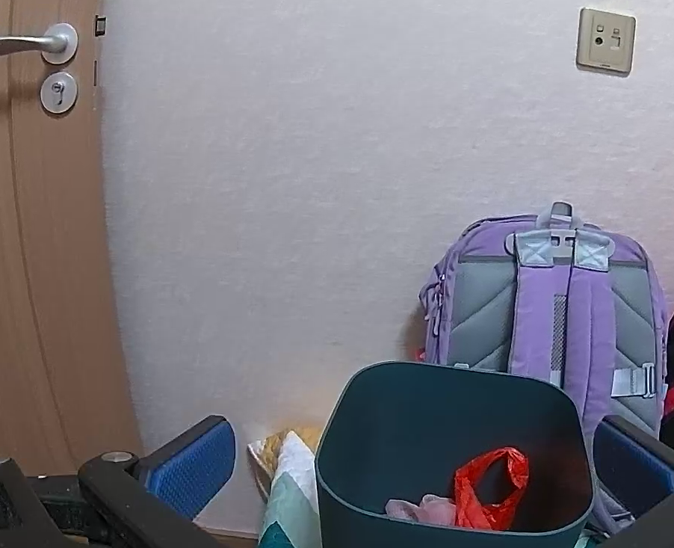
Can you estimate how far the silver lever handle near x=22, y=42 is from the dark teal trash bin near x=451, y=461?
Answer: 0.684 m.
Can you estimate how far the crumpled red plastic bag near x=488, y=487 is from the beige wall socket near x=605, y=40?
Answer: 0.594 m.
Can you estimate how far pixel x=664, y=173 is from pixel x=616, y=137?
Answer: 0.098 m.
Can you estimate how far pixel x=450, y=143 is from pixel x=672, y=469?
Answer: 0.680 m.
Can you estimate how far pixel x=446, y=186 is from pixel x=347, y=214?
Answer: 0.141 m.
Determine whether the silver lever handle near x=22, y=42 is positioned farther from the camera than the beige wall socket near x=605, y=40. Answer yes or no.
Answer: No.
